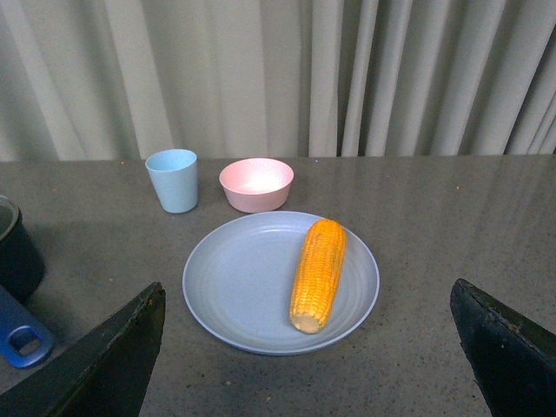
Is the ribbed yellow-orange corn to the gripper's left or to its right? right
Which direction, left or right, aligns the end effector with the plate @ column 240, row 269? left
how far in front of the tool tip is the ribbed yellow-orange corn, along the approach
(Unit: centimetres) Digits only. 24.4
How far ahead of the fingertips, along the gripper's axis, is the plate (centimetres)? Digits only. 26.5
